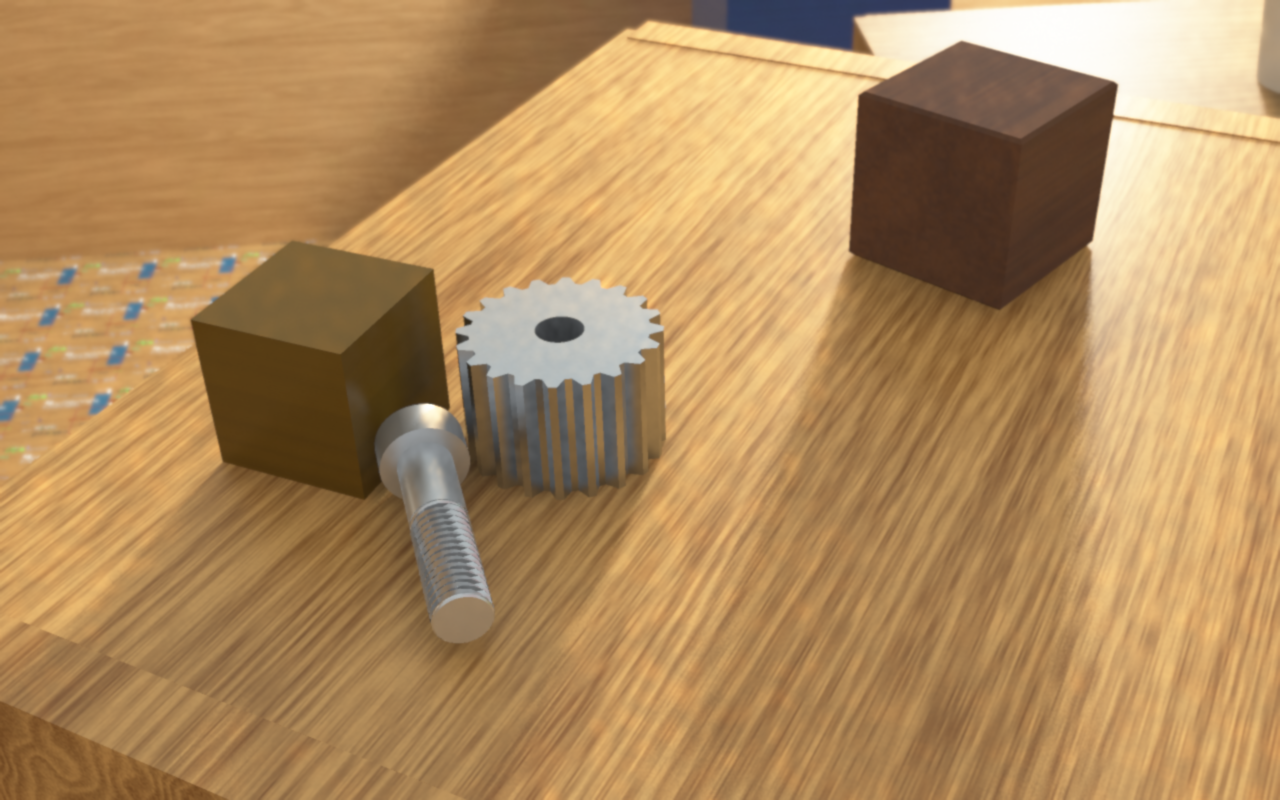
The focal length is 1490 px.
I want to know how far the bolt near [437, 516] is from the camera. Give it in cm.
About 23.6cm
How much distance separates the camera from the surface at [402, 688] (cm)?
About 22.3cm
What depth does the camera see the surface at [918, 506] at (cm)?
About 25.5cm
How far from the camera would you say the cube near [319, 362] is (cm)?
About 24.7cm
